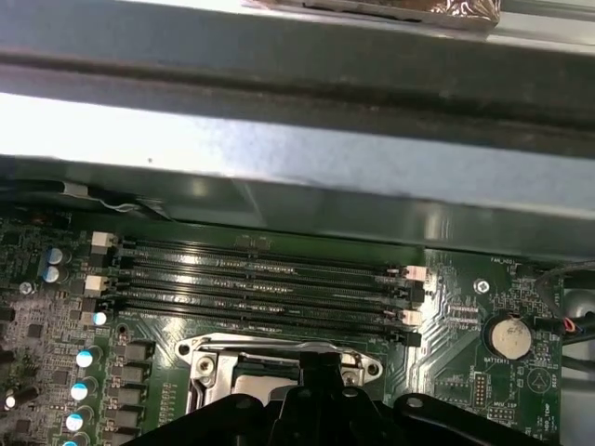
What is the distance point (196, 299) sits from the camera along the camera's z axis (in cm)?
18.3

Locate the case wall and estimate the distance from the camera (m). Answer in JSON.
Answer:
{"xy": [297, 177], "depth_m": 0.040}

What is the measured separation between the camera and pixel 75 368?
0.179m

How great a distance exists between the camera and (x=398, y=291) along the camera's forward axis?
17.8cm

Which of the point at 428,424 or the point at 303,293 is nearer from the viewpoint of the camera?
the point at 428,424

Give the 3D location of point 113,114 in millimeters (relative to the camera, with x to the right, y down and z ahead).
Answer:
(-20, -12, 40)

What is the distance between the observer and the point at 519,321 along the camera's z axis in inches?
7.15

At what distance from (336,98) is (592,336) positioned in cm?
23.0

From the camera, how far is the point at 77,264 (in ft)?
0.607

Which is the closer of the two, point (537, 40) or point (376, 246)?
point (376, 246)

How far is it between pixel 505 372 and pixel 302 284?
4.38 inches

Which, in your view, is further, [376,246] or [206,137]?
[376,246]

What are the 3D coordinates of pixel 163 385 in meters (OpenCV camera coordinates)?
(-0.065, 0.077, 0.179)

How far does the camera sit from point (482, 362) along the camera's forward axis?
0.184 metres

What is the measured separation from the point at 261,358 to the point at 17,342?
0.121 metres

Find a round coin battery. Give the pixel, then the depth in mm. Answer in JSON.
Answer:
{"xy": [509, 337], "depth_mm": 180}

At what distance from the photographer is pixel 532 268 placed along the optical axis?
0.616 feet

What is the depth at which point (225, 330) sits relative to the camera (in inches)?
7.17

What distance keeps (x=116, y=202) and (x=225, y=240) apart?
53 millimetres
